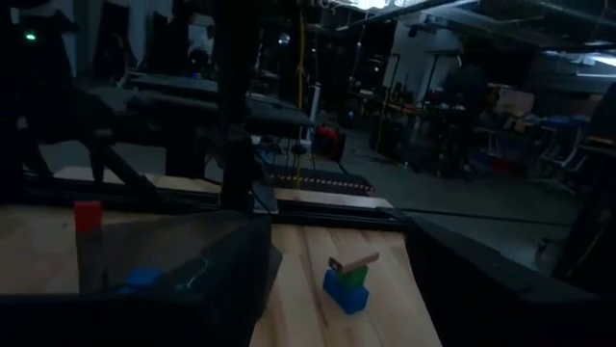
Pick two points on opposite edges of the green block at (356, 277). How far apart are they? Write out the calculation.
True size ~ 3.3 cm
Opposite edges: (342, 282), (365, 274)
Size in the image = sqrt((365 - 342)**2 + (282 - 274)**2) = 24 px
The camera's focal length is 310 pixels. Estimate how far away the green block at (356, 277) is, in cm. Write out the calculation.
Depth = focal length * true size / size in the image = 310 * 3.3 / 24 = 42.6 cm
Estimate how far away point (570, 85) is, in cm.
459.1
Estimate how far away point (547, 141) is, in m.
4.59
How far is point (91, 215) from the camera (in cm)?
42.9
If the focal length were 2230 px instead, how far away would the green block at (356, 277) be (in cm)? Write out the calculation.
Depth = focal length * true size / size in the image = 2230 * 3.3 / 24 = 306.6 cm
